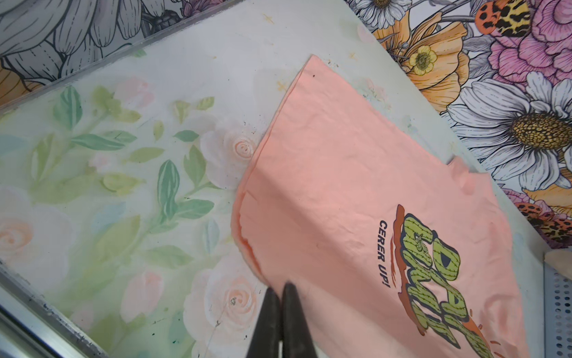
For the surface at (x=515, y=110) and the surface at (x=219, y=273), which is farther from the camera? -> The surface at (x=515, y=110).
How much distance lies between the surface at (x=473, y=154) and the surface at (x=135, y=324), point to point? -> 0.79 meters.
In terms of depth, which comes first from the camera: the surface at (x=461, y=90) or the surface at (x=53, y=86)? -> The surface at (x=53, y=86).
